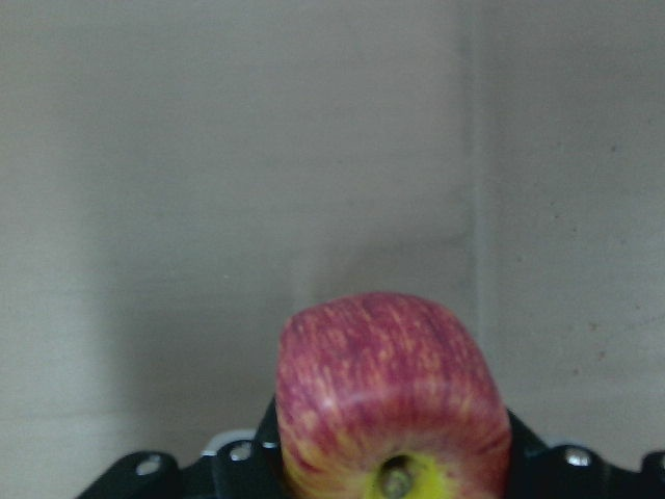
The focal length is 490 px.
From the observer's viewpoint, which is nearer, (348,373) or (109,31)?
(348,373)

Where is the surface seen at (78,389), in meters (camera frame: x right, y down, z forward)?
(-0.105, 0.056, 0.192)

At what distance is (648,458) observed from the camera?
0.337 ft

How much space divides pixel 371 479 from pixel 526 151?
13.4 cm

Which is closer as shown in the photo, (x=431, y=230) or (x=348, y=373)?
(x=348, y=373)

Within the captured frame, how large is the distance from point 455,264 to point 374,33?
9.2 centimetres

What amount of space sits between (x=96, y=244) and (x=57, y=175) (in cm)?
2.9

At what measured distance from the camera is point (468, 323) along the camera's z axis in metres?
0.194

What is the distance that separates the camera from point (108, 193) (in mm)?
183

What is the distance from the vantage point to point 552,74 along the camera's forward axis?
0.183m

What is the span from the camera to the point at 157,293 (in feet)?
0.618

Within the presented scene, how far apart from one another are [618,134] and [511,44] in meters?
0.054

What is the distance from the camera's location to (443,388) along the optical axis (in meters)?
0.109

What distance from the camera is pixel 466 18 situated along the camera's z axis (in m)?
0.179

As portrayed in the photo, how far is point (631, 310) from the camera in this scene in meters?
0.196

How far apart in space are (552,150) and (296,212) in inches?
3.98

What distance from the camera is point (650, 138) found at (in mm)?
187

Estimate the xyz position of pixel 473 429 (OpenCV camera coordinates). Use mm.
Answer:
(30, 41, 110)

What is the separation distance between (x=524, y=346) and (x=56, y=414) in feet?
0.622

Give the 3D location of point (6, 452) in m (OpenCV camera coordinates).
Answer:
(-0.136, 0.082, 0.195)
